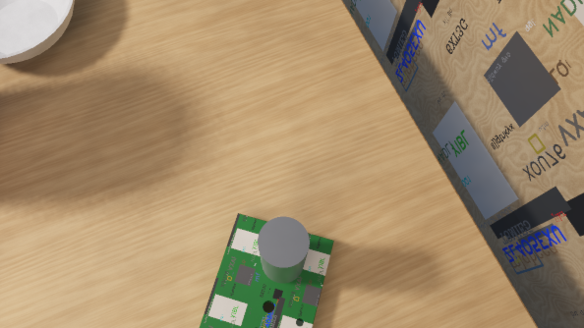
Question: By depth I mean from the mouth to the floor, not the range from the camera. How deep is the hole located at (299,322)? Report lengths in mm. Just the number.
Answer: 5

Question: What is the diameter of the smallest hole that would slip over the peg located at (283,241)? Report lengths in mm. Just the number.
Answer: 33

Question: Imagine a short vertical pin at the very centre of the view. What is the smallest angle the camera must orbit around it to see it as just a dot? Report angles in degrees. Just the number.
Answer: 23

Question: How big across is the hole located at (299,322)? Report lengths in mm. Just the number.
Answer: 6

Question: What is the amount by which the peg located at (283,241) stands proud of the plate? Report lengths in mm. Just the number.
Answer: 69

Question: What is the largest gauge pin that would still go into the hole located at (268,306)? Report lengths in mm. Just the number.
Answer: 9

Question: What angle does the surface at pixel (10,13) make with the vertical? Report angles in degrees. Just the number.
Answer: 89

